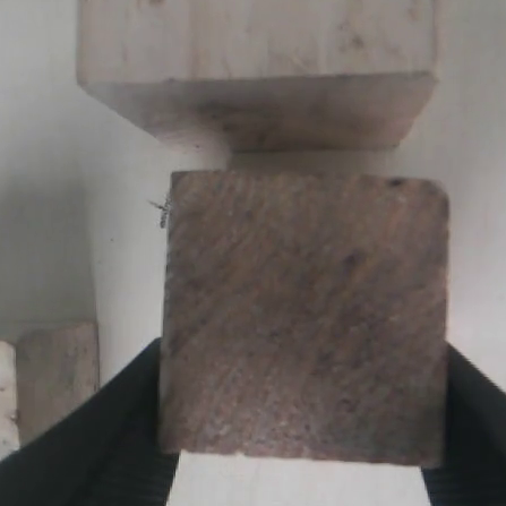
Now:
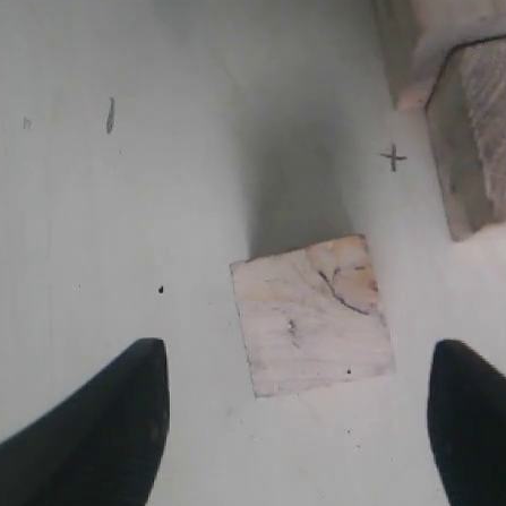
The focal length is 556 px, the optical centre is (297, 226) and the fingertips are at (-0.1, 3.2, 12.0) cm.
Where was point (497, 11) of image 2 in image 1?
[195, 74]
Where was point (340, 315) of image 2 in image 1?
out of view
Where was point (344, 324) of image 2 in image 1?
out of view
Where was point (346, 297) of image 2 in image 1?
out of view
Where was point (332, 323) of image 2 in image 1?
out of view
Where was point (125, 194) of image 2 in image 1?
out of view
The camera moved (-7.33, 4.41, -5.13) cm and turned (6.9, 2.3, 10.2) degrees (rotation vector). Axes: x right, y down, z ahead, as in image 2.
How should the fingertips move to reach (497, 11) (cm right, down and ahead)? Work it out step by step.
Same point in image 1: (195, 74)
Lens distortion: small
With the camera's turn undone = (195, 74) rotated by (-6.9, -2.3, -10.2) degrees = (155, 165)
Parallax in x = 155 − 497 = -342 px
Pixels from centre = 155 − 297 = -142 px
Depth = (focal length × move right − pixels from centre × move ahead) / parallax = (556 × (-7.33) − (-142) × (-5.13)) / (-342) = (-4075.48 − 728.46) / (-342) = -4803.94 / (-342) = 14.0 cm
Right of the camera = (x − centre x) × depth / focal length = (497 − 297) × 14.0 / 556 = 5.0 cm
Down from the camera = (y − centre y) × depth / focal length = (11 − 226) × 14.0 / 556 = -5.4 cm
Offset = (right, down, depth) − fingertips = (5.0, -5.4, 14.0) − (-0.1, 3.2, 12.0) = (5.1, -8.6, 2.0) cm
Would closing now pinch that exact spot? no
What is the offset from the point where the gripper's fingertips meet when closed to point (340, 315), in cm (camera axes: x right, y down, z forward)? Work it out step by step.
Same point in image 1: out of view, so can't triangulate
Depth by eye ≈ 15.4 cm
Right of the camera = (x − centre x) × depth / focal length = (340 − 297) × 15.4 / 556 = 1.2 cm
Down from the camera = (y − centre y) × depth / focal length = (315 − 226) × 15.4 / 556 = 2.5 cm
Offset = (right, down, depth) − fingertips = (1.2, 2.5, 15.4) − (-0.1, 3.2, 12.0) = (1.3, -0.7, 3.4) cm
Would closing now pinch that exact spot? no
